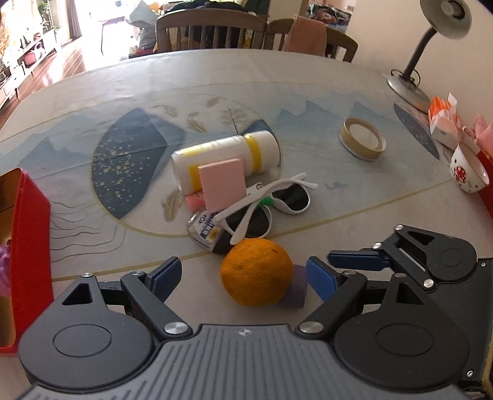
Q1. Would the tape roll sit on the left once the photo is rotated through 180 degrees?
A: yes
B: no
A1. A

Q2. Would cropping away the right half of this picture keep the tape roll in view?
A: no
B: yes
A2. A

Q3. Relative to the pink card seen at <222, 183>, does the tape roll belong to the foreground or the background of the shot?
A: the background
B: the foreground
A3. A

